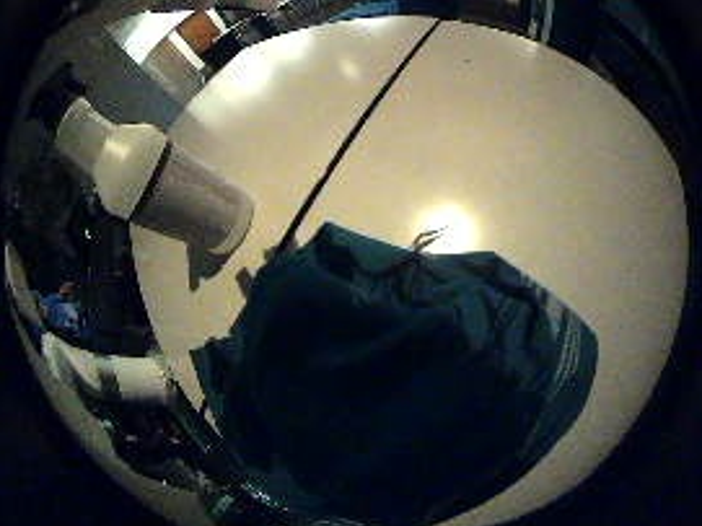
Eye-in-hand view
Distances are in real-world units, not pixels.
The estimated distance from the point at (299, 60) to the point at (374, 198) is 0.39 metres.
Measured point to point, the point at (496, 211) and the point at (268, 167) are 0.25 metres apart.
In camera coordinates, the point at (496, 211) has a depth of 0.14 metres.
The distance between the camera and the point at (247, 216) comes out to 0.19 metres.
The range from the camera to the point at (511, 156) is 0.14 metres.
